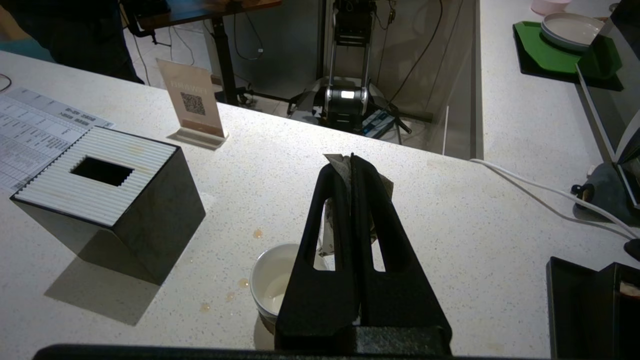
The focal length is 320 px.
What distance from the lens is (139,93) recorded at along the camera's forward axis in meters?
0.754

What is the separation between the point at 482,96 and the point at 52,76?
1.048m

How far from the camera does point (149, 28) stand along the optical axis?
44.08 inches

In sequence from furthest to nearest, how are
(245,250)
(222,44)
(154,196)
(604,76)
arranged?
(222,44)
(604,76)
(245,250)
(154,196)

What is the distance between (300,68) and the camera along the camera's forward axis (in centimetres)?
183.6

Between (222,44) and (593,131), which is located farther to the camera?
(222,44)

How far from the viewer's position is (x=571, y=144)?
654mm

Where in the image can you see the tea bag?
[340, 167]

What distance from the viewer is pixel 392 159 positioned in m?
0.626

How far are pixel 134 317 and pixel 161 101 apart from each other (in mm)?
495

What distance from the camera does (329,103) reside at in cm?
144.8

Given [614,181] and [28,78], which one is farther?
[28,78]

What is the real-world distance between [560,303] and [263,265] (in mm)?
395

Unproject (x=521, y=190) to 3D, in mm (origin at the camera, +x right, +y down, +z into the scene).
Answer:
(356, 15, 573)

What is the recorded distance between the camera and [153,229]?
407 millimetres

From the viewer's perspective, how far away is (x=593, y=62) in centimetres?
73.9

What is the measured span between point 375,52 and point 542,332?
151.5 cm

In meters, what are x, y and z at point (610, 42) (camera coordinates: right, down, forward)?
(0.636, -0.308, 0.706)
